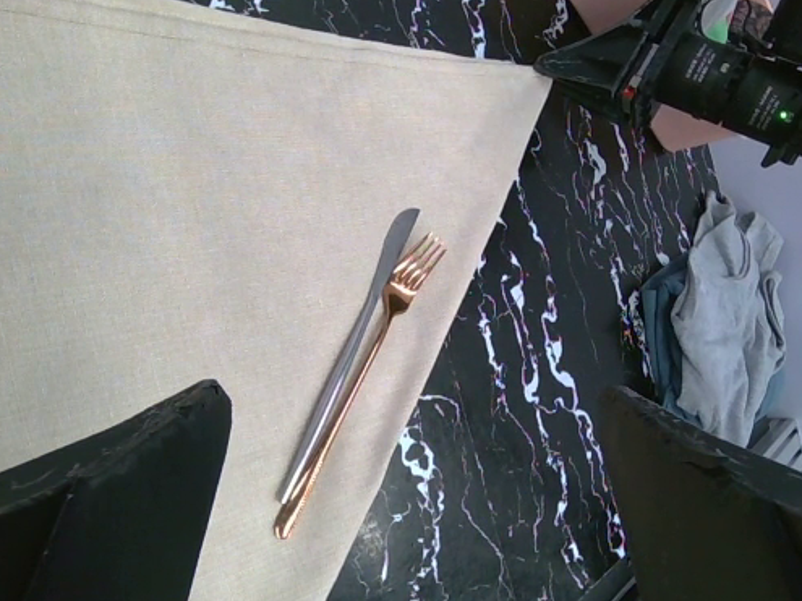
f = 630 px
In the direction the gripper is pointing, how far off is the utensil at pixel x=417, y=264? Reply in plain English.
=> The forward offset of the utensil at pixel x=417, y=264 from the gripper's fingertips along the approach axis is 0.225m.
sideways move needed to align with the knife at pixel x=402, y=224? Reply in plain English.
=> The lateral offset of the knife from the gripper fingertips is 0.015m left.
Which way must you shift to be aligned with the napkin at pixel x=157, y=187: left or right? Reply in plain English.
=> Measured against the claw, the napkin lies left.
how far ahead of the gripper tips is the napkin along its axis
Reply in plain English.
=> Moving straight along its axis, the tool tip reaches the level of the napkin after 0.181m.
